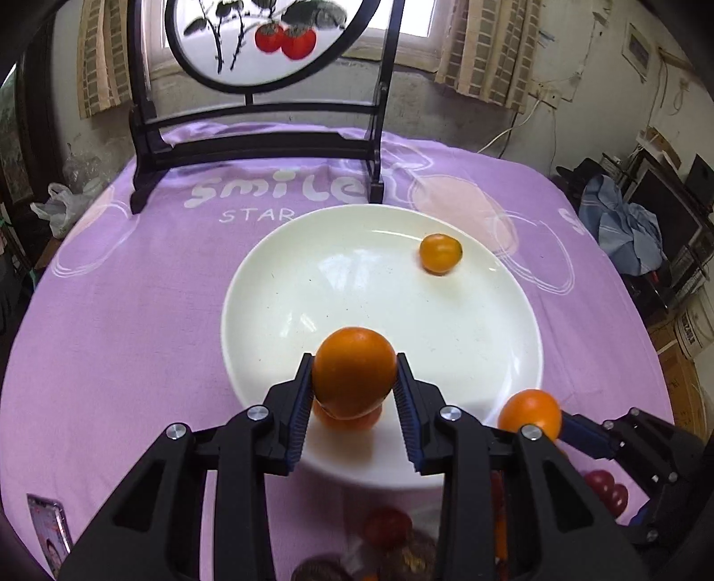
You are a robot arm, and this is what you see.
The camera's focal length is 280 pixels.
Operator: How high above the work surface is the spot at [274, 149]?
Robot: 0.026 metres
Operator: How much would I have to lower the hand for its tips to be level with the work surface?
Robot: 0.066 metres
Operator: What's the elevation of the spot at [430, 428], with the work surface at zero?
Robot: 0.112 metres
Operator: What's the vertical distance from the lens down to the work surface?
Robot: 0.192 metres
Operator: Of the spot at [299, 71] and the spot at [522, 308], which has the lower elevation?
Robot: The spot at [522, 308]
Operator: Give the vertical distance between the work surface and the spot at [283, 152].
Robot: 0.022 metres
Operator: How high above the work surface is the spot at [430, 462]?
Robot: 0.116 metres
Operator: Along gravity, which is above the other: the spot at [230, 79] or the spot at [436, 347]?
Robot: The spot at [230, 79]
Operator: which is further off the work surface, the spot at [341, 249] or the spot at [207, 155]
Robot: The spot at [207, 155]
